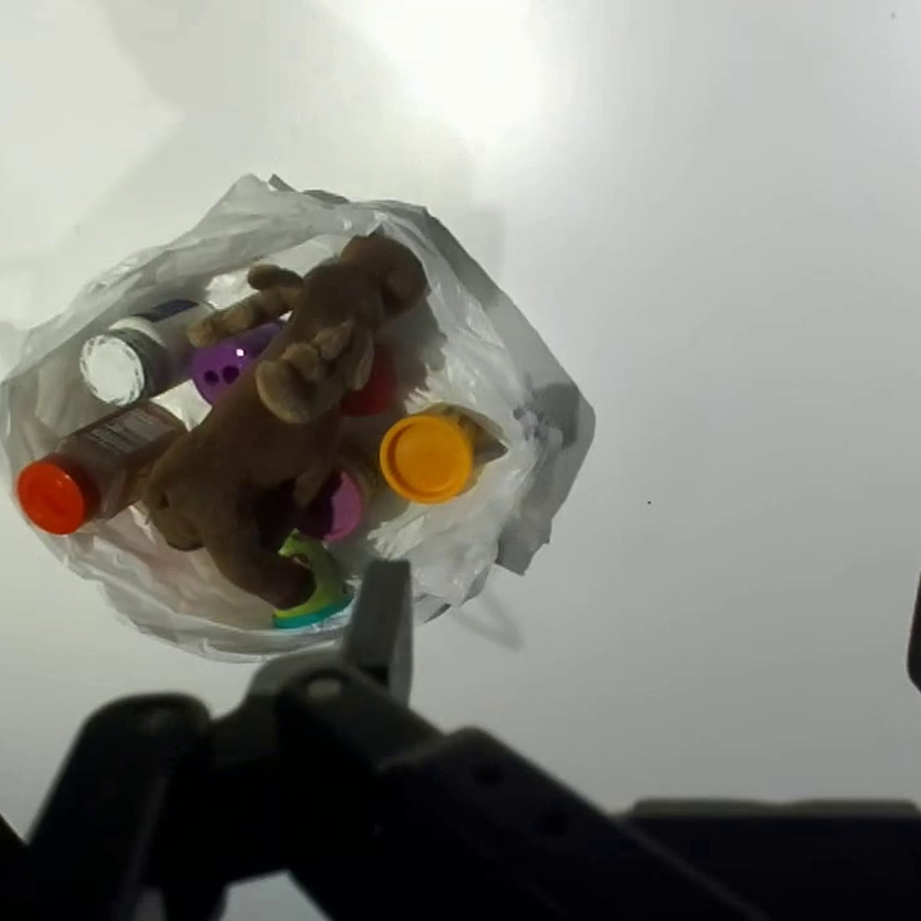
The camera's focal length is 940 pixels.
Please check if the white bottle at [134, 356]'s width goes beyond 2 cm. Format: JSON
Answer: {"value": true}
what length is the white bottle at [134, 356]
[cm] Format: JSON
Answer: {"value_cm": 6}
